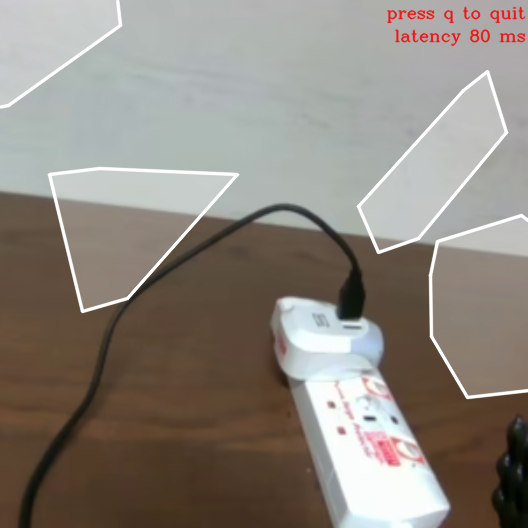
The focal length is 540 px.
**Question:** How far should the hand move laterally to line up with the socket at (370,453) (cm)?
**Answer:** Right 8.0 centimetres.

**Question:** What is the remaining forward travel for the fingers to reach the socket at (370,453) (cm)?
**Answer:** Roughly 16.0 centimetres.

